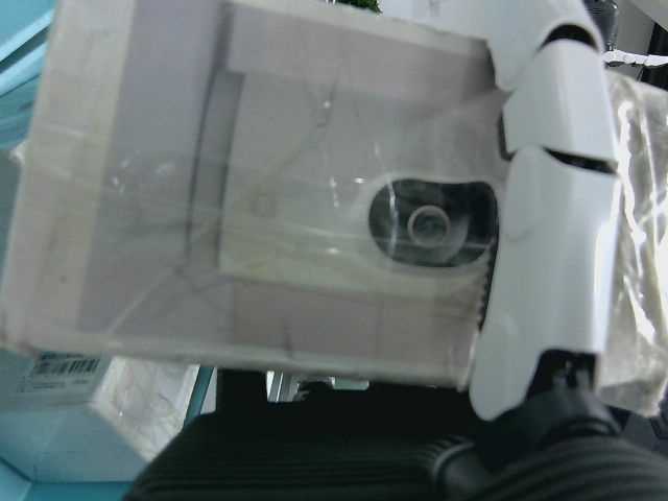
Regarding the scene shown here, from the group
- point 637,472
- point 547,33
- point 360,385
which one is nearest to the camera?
point 637,472

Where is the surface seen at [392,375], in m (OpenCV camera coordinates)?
(0.013, 0.027, 0.109)

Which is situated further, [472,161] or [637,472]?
[472,161]

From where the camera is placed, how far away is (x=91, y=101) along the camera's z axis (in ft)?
0.339

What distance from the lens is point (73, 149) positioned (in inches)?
4.04

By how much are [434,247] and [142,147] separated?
68 mm

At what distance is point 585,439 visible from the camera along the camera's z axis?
0.243 feet

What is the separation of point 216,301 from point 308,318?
0.020m

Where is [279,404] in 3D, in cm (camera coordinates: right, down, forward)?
(-1.2, 3.1, 10.0)

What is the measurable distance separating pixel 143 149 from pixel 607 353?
5.28 inches

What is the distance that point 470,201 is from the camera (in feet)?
0.368

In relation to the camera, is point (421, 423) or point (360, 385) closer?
point (421, 423)

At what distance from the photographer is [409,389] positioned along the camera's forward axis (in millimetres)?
112

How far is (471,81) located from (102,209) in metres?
0.088

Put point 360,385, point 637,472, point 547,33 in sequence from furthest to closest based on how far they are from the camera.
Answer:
point 360,385 → point 547,33 → point 637,472

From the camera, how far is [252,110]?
0.108m

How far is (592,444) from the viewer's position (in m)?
0.074

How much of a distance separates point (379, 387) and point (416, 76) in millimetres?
73

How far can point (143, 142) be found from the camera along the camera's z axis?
0.104 metres

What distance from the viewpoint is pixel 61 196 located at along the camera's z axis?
10.2 cm

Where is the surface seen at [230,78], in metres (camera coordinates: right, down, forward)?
(-0.023, -0.039, 0.108)

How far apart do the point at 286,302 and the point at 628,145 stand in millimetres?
100
